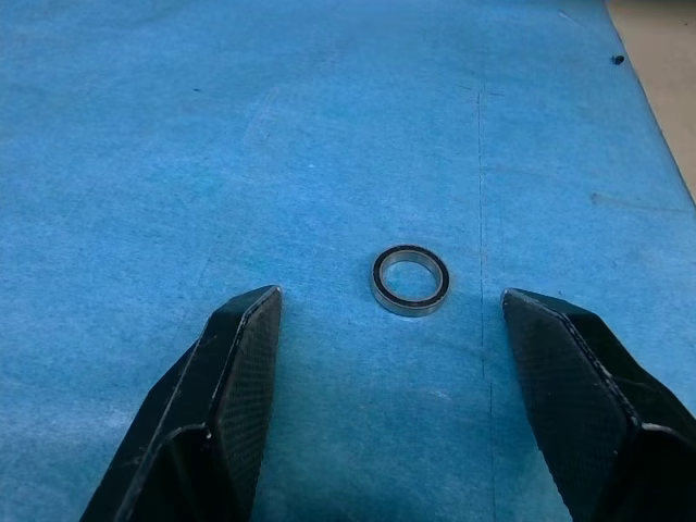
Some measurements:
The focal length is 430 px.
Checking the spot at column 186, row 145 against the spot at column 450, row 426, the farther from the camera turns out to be the spot at column 186, row 145.
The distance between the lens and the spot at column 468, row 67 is nineteen centimetres.
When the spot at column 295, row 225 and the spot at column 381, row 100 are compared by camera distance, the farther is the spot at column 381, row 100.
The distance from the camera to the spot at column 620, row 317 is eleven centimetres.
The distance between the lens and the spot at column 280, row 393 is nine centimetres.
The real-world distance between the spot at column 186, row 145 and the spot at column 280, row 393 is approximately nine centimetres.
